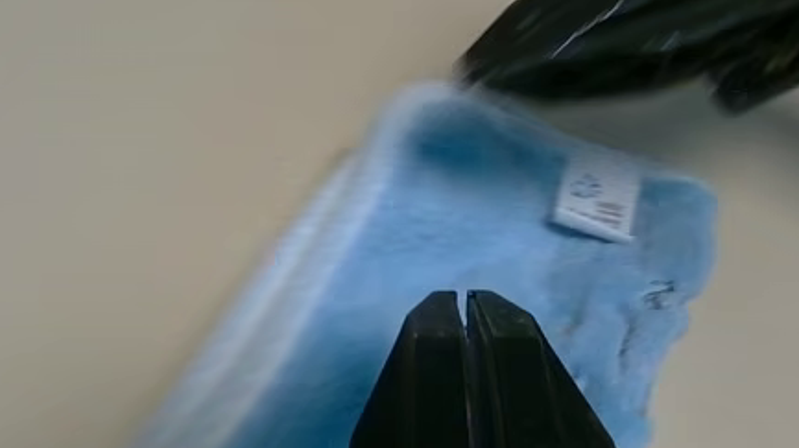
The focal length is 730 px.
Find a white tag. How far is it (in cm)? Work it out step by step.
Position in the image: (600, 181)
Opposite edges: (561, 183), (635, 202)
Span in pixels = √((635 − 561)² + (202 − 183)²) = 76 px
Actual span ≈ 2.5 cm
Distance from the camera = focal length × actual span / span in pixels = 730 × 2.5 / 76 = 24.0 cm
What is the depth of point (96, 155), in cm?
24.0
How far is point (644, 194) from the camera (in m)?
0.233
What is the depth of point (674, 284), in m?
0.221
